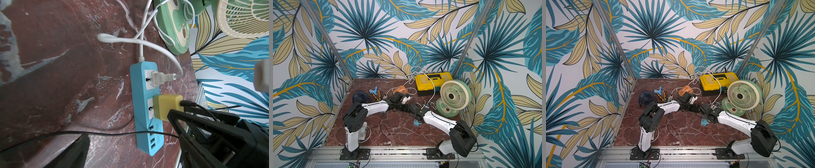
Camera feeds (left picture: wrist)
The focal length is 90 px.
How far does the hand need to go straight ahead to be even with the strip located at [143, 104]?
2.6 in.

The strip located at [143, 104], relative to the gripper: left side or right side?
Right.

